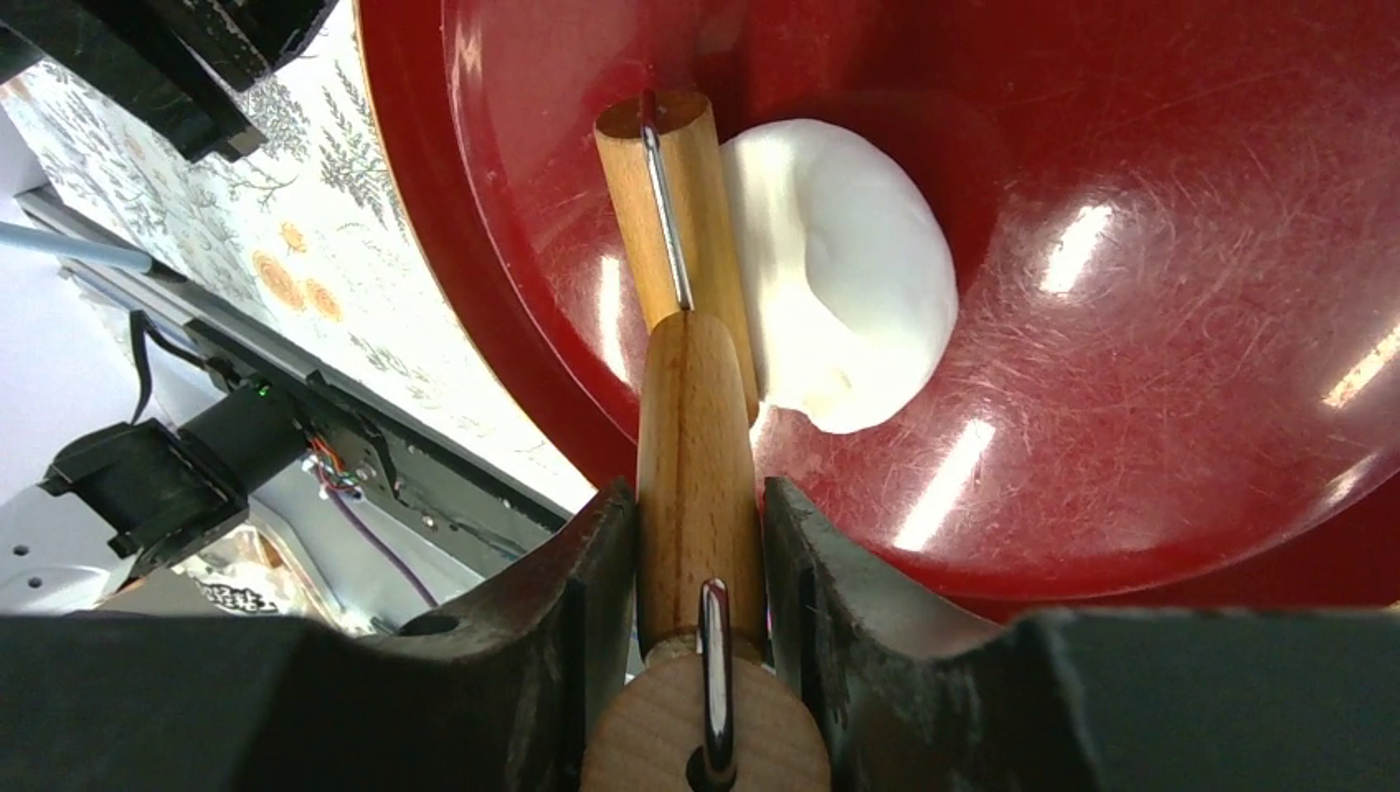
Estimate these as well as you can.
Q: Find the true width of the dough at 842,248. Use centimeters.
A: 5.3 cm
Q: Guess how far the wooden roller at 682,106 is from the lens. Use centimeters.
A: 17.2 cm
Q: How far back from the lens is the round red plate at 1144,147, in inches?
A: 5.7 in
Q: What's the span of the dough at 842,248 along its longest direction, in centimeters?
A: 7.7 cm
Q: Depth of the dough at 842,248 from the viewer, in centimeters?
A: 16.9 cm
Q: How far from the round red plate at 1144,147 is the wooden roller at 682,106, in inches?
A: 4.0 in
